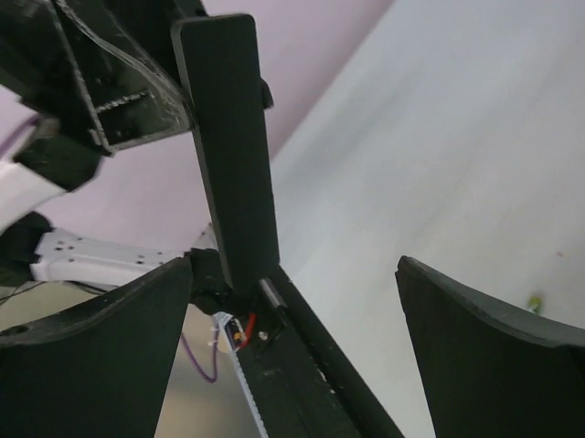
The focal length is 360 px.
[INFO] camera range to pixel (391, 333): 17.2 inches.
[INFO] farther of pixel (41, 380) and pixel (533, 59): Pixel (533, 59).
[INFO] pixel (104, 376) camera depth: 3.2 inches.
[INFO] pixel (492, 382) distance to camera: 3.0 inches.
